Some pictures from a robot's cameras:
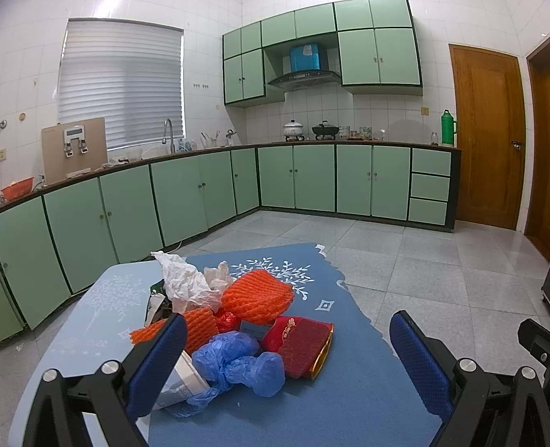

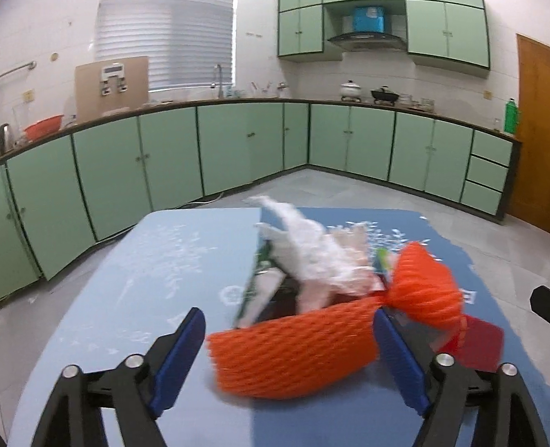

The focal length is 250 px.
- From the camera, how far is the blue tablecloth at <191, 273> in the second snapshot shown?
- 31.2 cm.
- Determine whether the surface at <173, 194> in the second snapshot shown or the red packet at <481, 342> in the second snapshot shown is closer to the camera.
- The red packet at <481, 342> in the second snapshot shown.
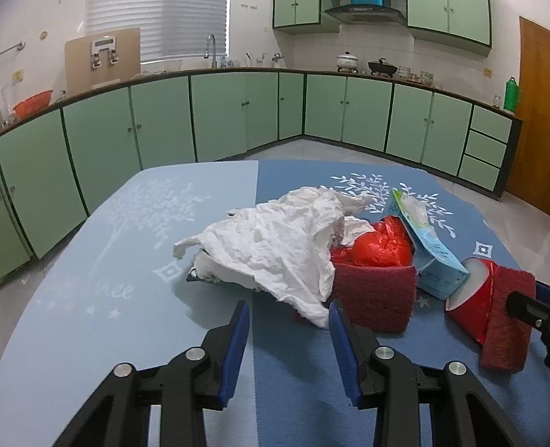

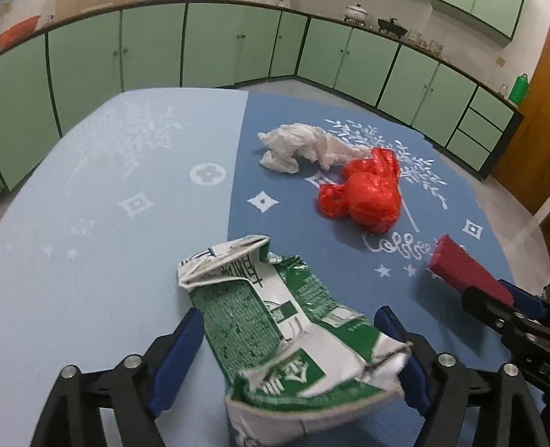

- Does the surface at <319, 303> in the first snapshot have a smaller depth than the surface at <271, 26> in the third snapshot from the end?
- Yes.
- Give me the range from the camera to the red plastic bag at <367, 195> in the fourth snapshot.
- 16.8 cm.
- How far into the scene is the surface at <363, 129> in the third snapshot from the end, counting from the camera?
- 213.6 cm.
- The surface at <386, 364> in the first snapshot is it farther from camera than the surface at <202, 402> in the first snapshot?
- Yes.
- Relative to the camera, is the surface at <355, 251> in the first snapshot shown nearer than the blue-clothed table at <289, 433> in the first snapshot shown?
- No.
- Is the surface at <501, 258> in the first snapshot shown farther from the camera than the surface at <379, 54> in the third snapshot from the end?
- No.
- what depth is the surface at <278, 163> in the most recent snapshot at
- 22.3 cm.
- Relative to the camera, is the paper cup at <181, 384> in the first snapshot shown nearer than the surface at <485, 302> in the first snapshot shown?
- Yes.
